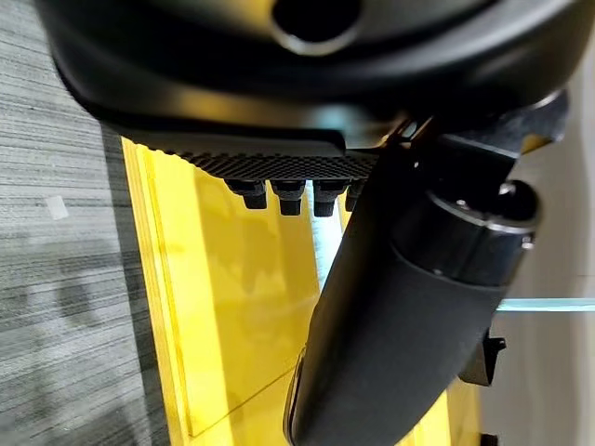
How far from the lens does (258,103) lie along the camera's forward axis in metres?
0.05

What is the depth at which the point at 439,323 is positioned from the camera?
6.2 cm

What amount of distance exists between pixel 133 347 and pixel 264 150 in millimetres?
715

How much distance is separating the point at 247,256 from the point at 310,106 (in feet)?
1.97

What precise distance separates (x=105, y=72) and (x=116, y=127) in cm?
1.4

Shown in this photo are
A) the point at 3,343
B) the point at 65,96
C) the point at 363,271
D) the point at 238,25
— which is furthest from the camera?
the point at 65,96

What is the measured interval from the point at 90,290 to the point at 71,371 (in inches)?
5.89

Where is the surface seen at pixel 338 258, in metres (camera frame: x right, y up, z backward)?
(0.007, -0.007, -0.074)

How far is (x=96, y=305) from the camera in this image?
571 millimetres

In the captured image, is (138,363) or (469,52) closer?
(469,52)

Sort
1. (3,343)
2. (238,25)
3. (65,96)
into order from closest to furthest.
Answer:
(238,25) < (3,343) < (65,96)

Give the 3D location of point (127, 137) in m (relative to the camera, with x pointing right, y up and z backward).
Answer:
(-0.043, 0.022, -0.066)

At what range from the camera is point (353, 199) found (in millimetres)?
163

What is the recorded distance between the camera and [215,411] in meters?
0.53

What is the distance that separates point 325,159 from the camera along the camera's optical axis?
0.08 m

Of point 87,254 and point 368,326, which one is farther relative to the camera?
point 87,254

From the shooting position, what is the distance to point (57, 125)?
0.55 meters

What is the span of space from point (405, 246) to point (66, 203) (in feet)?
2.30

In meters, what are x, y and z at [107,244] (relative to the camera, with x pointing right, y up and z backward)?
(-0.430, -0.024, -0.598)

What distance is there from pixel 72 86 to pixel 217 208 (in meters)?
0.55

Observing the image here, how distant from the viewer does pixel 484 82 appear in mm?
47

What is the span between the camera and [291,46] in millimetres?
44
